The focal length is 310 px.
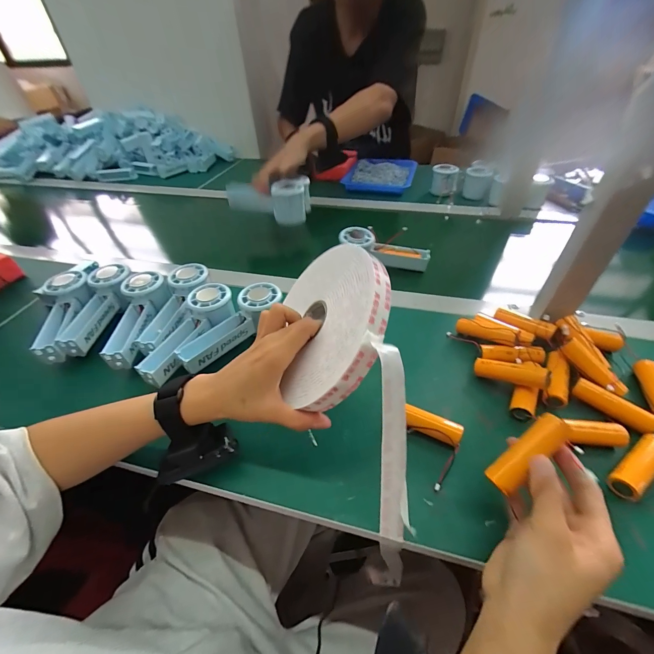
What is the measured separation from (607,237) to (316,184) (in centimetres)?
64.7

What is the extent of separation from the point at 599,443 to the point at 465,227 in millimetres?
614

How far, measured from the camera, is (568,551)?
189mm

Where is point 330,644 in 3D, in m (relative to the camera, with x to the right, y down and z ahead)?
(0.004, 0.400, 0.390)

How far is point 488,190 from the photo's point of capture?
71.8 centimetres

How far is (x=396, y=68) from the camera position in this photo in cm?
65.3

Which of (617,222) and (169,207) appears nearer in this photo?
(617,222)

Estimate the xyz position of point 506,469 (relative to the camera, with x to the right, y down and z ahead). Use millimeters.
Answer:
(142, 113, 246)

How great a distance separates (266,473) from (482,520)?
19.9cm

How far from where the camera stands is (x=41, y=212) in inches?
65.58

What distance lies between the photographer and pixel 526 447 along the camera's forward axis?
245 millimetres

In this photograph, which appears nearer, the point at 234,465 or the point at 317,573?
the point at 234,465

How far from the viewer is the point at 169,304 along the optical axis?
44.2cm

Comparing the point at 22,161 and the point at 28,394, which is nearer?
the point at 28,394

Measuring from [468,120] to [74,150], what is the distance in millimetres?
2271

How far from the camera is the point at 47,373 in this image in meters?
0.50

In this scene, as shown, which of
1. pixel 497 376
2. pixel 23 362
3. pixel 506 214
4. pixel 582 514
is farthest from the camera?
pixel 506 214

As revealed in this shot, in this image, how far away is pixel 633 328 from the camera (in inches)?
16.67

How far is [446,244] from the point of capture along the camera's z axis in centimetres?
82.7

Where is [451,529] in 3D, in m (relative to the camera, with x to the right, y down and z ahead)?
(0.106, 0.172, 0.263)

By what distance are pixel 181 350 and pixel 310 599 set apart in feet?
1.56

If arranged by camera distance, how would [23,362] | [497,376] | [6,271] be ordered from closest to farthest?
[497,376], [23,362], [6,271]

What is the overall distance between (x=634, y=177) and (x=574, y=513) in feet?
1.00
